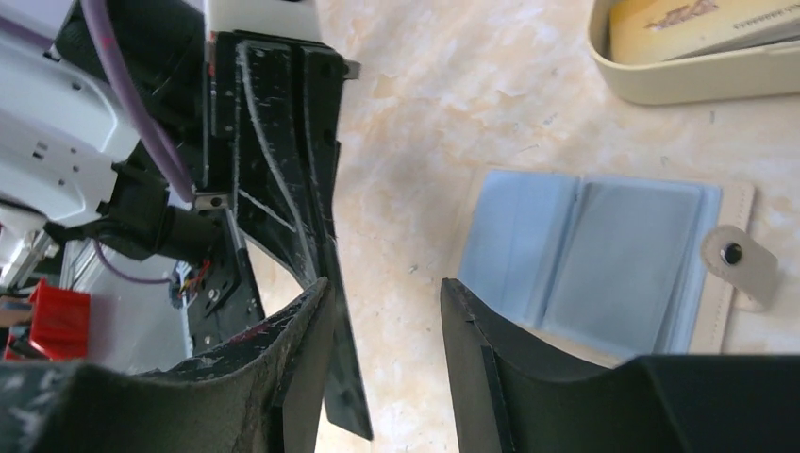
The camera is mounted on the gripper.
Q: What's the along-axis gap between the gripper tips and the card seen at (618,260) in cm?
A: Approx. 4.7cm.
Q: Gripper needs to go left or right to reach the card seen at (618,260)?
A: Right, no doubt.
